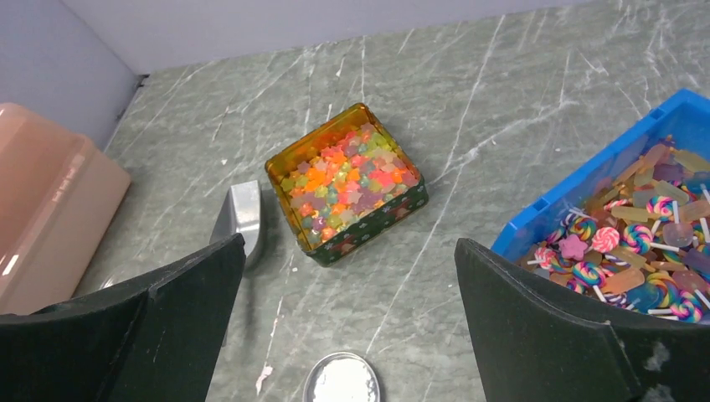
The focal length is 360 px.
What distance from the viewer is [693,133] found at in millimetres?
334

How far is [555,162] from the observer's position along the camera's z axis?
44.4 centimetres

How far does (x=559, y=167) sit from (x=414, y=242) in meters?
0.199

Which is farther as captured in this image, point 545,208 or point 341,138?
point 341,138

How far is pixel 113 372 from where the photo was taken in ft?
0.239

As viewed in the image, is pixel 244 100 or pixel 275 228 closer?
pixel 275 228

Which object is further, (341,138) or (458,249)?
(341,138)

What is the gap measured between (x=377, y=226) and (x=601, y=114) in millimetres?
317

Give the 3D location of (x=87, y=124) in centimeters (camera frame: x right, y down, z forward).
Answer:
(-60.1, -16.4, 78.8)

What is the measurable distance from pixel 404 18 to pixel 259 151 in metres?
0.340

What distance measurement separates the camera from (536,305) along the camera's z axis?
0.263 ft

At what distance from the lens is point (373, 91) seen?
0.596 metres

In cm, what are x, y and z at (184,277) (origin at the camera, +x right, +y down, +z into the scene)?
(-5.0, 2.2, 10.1)

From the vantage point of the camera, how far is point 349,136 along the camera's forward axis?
551mm

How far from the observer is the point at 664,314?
28.7 centimetres

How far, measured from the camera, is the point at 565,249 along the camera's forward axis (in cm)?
32.9

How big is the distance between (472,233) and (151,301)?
393mm

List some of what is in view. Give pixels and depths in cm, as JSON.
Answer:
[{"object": "candies", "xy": [352, 179], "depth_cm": 51.2}, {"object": "long pink lidded box", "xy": [43, 202], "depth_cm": 52.8}, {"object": "metal scoop", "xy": [244, 216], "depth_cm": 53.3}]
